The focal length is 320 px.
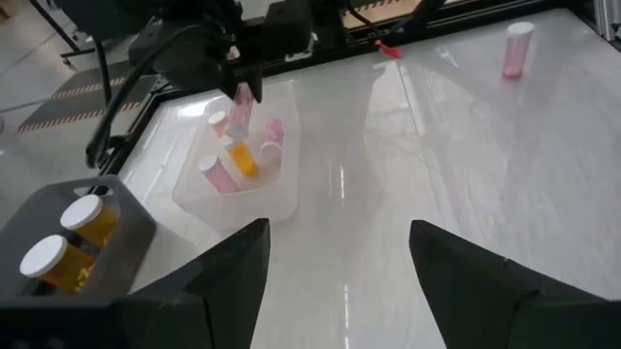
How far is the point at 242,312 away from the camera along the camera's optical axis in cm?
7.7

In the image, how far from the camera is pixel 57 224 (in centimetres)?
40.0

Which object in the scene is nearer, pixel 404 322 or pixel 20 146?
pixel 404 322

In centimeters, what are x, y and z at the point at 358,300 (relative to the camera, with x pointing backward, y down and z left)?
(-27.5, 10.8, -4.0)

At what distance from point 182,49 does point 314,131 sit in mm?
225

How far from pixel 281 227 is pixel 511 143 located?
26.5 cm

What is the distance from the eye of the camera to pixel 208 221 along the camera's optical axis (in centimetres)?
36.0

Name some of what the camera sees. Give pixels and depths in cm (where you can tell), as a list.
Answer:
- lone pink bottle (517, 48): 37.0 cm
- clear bin (281, 189)

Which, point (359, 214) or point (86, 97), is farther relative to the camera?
point (86, 97)

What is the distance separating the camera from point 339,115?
1.465 ft

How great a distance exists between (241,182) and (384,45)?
32.5cm

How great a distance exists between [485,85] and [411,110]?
98 millimetres

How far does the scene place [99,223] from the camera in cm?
35.7

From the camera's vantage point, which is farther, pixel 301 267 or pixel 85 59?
pixel 85 59

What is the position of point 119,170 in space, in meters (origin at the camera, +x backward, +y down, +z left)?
(-0.515, -0.012, 0.320)

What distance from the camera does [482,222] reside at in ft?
0.946

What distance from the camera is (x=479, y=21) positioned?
489mm

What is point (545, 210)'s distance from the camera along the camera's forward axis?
10.97 inches
